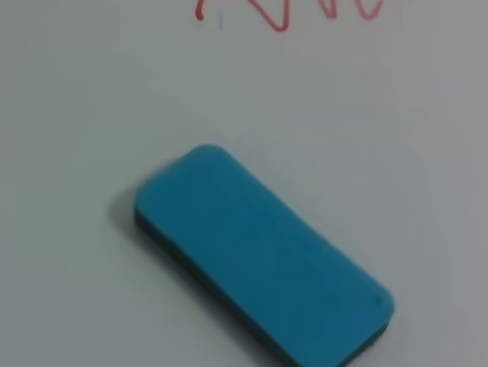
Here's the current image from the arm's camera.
(1) The notes is how far from the camera? Give it in inches. Tell me briefly.
Solution: About 18.7 in from the camera.
(2) How much length does the eraser have? Give it in inches. Answer in a sentence.
Solution: My estimate is 4.3 in.
(3) Camera-to-eraser range? Give it in inches. Tell me briefly.
Solution: Roughly 15.0 in from the viewpoint.
